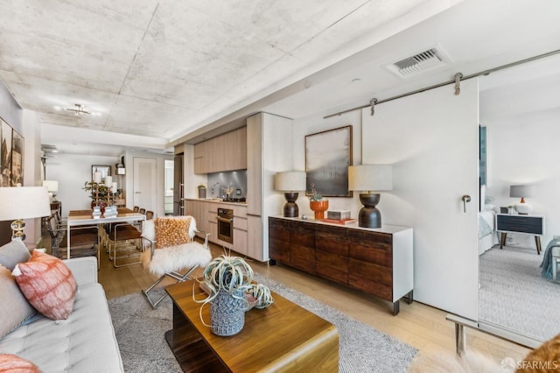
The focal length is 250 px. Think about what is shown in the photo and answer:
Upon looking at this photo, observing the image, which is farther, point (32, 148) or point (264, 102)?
point (32, 148)

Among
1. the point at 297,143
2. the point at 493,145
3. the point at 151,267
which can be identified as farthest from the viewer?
the point at 297,143

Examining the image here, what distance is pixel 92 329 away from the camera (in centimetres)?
139

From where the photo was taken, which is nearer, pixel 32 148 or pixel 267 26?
pixel 267 26

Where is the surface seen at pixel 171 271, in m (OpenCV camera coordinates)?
(-1.17, 0.92, 2.70)

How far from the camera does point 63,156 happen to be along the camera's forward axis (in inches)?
357

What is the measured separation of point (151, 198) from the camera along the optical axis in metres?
8.73

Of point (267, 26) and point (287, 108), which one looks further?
point (287, 108)

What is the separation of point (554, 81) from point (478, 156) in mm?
1260

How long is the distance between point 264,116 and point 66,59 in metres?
2.38

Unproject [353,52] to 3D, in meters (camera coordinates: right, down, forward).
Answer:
(0.71, -1.28, 2.40)

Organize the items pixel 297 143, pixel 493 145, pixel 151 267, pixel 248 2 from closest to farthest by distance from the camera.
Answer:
pixel 248 2, pixel 151 267, pixel 493 145, pixel 297 143

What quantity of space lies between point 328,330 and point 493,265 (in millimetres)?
3145

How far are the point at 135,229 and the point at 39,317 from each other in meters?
3.29

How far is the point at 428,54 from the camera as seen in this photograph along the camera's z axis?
2189 mm

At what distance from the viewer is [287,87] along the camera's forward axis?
10.4ft

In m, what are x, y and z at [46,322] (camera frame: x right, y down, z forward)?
(-1.37, 0.80, 1.47)

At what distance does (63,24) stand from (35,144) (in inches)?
149

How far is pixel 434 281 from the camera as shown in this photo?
102 inches

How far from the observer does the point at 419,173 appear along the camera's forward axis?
271cm

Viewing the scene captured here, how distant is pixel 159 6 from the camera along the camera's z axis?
6.38 feet

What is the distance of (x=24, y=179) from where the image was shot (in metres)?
4.23

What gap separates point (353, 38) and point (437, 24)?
2.44 ft
